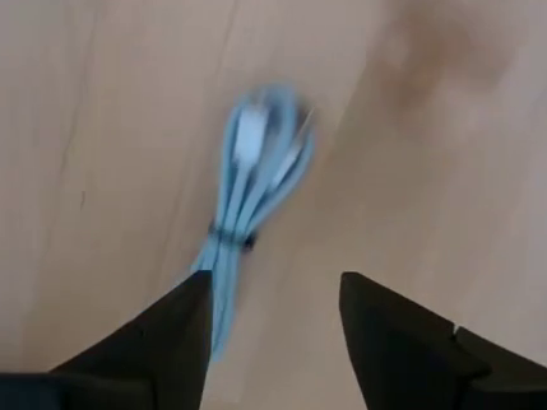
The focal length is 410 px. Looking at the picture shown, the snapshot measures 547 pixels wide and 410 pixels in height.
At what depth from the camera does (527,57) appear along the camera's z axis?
6.38 inches

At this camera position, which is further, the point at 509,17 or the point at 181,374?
the point at 509,17

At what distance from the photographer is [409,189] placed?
16.6cm

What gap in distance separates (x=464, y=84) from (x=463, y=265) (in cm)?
6.9

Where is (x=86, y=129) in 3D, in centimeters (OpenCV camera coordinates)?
(-7.2, -2.9, 15.2)

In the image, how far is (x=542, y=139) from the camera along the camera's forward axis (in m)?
0.167

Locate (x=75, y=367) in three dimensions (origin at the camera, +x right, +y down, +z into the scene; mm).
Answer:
(-28, 23, 56)

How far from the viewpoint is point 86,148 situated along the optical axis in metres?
0.153

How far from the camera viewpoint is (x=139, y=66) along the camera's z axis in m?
0.151

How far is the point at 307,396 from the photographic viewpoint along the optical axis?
0.174m

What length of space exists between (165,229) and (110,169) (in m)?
0.032

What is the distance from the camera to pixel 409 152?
164 mm

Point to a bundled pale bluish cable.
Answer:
(254, 163)

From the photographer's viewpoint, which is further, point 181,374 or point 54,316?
point 54,316

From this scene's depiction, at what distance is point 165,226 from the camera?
0.525 ft

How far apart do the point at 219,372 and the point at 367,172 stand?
102 millimetres

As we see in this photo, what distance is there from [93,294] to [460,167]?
153 millimetres
